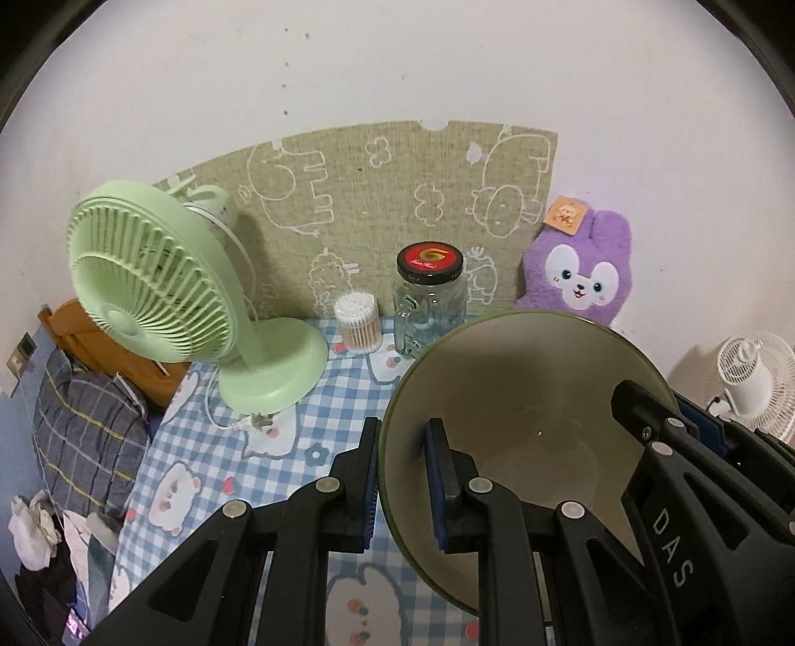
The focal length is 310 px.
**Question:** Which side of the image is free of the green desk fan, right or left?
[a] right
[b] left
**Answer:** a

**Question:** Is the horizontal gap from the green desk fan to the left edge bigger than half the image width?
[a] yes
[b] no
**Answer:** b

